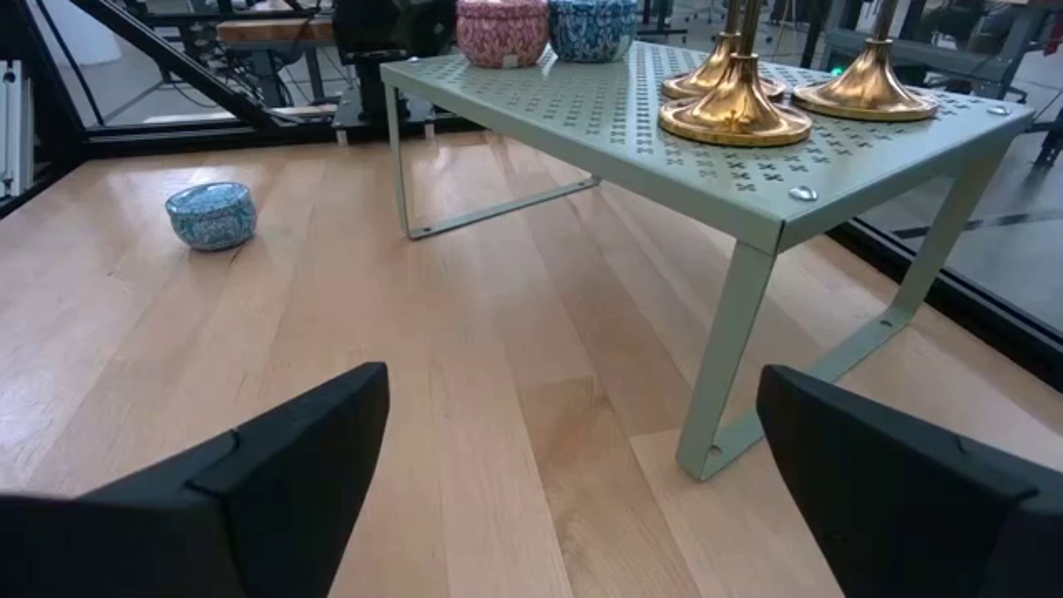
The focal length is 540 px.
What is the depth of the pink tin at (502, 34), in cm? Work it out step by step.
Actual span ≈ 6.0 cm
Edges: (457, 34), (547, 34)
Span in pixels = 547 − 457 = 90 px
Depth = focal length × actual span / span in pixels = 540 × 6.0 / 90 = 36.0 cm
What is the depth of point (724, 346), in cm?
20.8
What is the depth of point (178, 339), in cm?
33.9
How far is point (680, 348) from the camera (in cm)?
32.9
